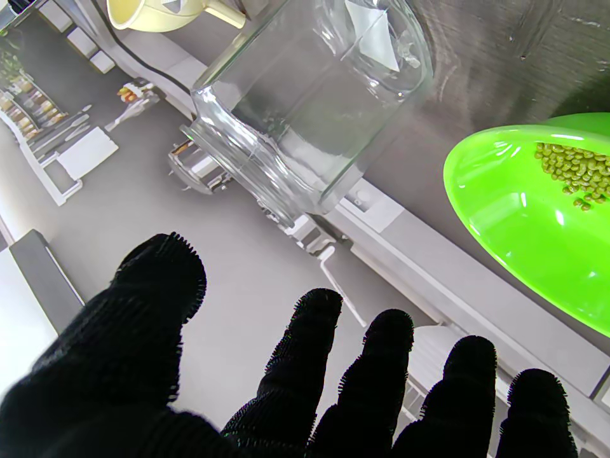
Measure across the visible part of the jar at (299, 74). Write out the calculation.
Actual size ≈ 9.3 cm
Edges: (250, 29), (373, 141)
Size in pixels = √((373 - 250)² + (141 - 29)²) = 166 px
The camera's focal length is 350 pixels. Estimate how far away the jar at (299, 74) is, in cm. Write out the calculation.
Depth = focal length × actual size / size in pixels = 350 × 9.3 / 166 = 19.6 cm
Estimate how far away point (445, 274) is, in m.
0.480
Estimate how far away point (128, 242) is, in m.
0.554
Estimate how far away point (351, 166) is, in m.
0.213
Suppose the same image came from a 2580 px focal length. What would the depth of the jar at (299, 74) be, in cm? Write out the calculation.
Depth = focal length × actual size / size in pixels = 2580 × 9.3 / 166 = 144.5 cm
